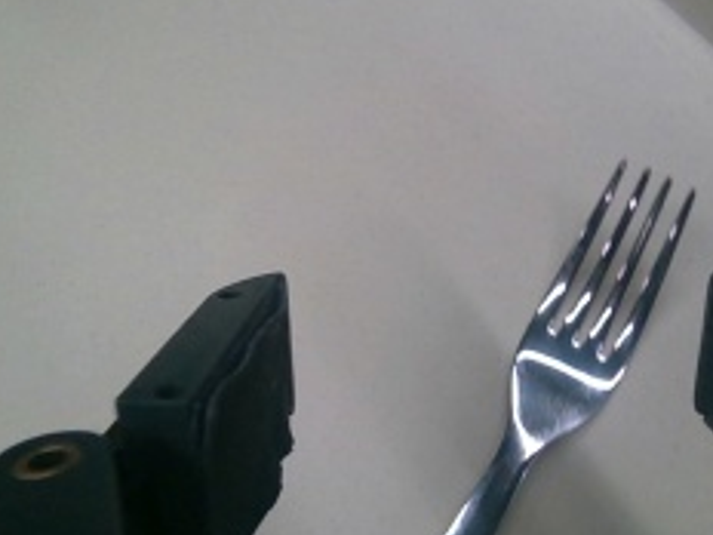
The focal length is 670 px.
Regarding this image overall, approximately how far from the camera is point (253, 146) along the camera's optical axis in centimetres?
20.0

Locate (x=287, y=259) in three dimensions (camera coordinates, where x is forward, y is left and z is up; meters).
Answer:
(0.185, 0.018, 0.002)

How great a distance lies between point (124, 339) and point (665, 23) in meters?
0.17

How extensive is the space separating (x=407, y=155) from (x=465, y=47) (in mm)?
38

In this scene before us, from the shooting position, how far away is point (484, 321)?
0.17 metres

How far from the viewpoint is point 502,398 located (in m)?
0.16

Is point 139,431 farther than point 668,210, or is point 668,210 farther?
point 668,210

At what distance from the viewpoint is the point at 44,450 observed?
7.1 cm

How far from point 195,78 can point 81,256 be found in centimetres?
6.4

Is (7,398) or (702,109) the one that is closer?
(702,109)

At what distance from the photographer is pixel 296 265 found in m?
0.18

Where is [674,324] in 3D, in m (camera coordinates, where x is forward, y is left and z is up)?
(0.153, -0.077, -0.014)

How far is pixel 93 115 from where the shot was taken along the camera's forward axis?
0.22 m

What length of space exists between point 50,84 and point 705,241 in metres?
0.20

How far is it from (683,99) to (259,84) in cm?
12.2

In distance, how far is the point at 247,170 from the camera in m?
0.20

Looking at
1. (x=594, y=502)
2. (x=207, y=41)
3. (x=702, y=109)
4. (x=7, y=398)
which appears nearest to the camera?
(x=594, y=502)

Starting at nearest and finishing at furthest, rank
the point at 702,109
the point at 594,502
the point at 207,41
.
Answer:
the point at 594,502
the point at 702,109
the point at 207,41

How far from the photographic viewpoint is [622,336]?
6.09 inches

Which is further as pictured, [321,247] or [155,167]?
[155,167]

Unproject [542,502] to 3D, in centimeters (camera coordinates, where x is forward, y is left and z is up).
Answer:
(14.8, -4.3, -5.4)

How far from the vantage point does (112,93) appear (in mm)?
219

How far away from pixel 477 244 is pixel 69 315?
115mm
